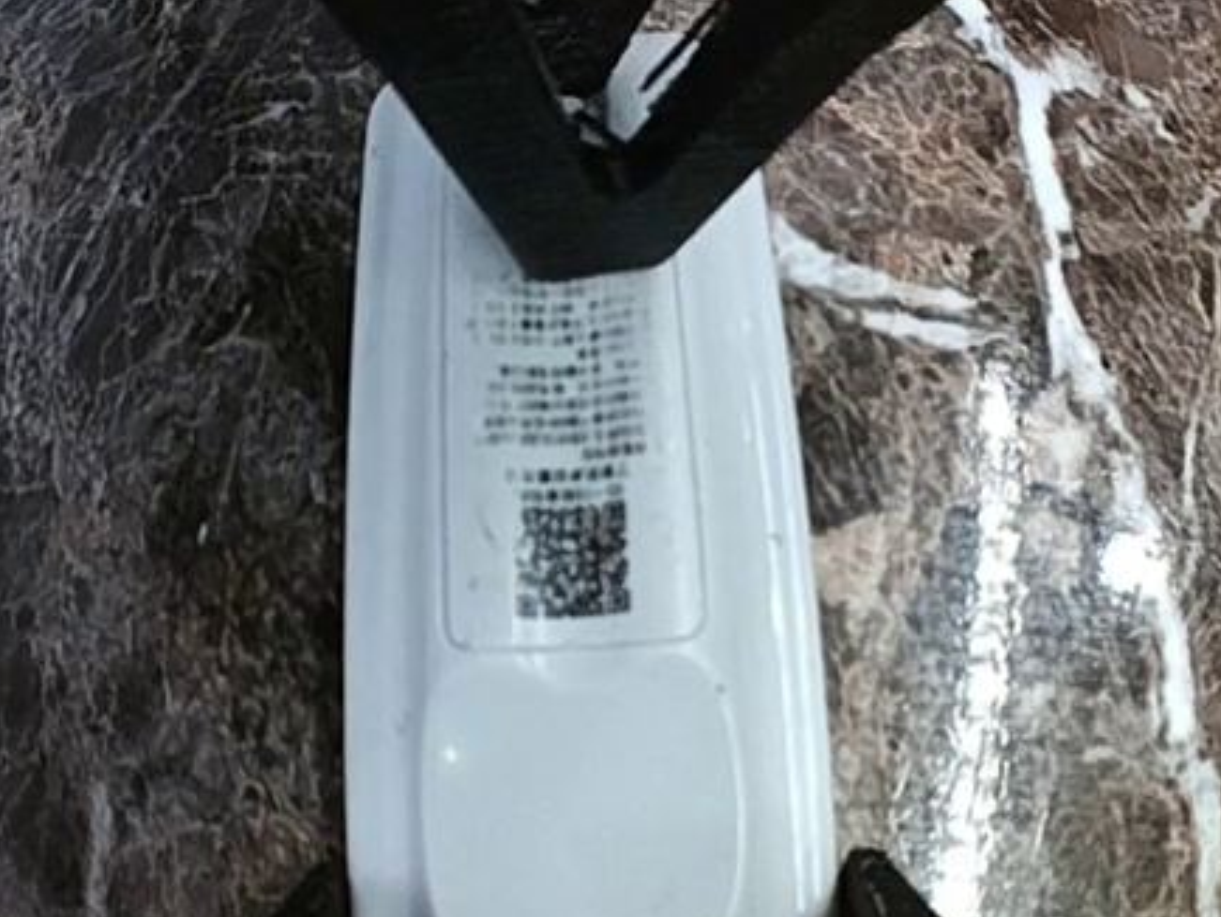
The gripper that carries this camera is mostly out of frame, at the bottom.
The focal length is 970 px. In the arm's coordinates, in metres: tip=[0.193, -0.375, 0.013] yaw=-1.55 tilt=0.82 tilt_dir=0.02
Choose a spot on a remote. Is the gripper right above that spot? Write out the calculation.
Remote: at (589, 817)
Spot straight below the gripper: (601, 906)
Gap right in the image: about -0.001 m
Gap up in the image: about 0.010 m
Image right, in the arm's axes = (cos(yaw), sin(yaw)) = (cos(-1.55), sin(-1.55)) = (0.021, -1.000)
Image up, in the arm's axes = (-sin(yaw), cos(yaw)) = (1.000, 0.021)
Move = gap right * image right + gap up * image up = -0.001 * (0.021, -1.000) + 0.010 * (1.000, 0.021) = (0.010, 0.001) m
Goal = tip + move = (0.193, -0.375) + (0.010, 0.001) = (0.203, -0.374) m
Distance to move = sqrt(0.010^2 + 0.001^2) = 0.010 m
Lined up (within 0.02 m)? 0.010 < 0.02, so yes
